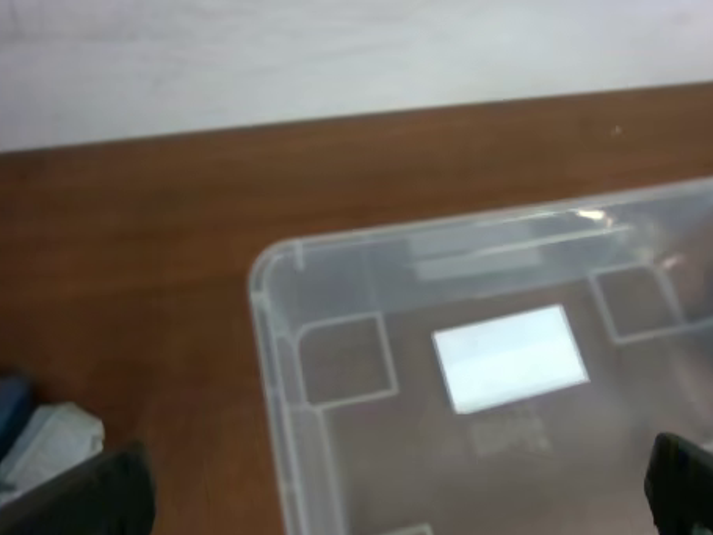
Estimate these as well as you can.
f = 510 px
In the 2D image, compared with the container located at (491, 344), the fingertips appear lower.
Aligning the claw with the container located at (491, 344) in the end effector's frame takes 7.6 centimeters right and 17.4 centimeters down.
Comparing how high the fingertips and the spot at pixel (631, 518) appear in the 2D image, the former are higher.
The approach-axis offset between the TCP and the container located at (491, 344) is 31.0 centimeters.
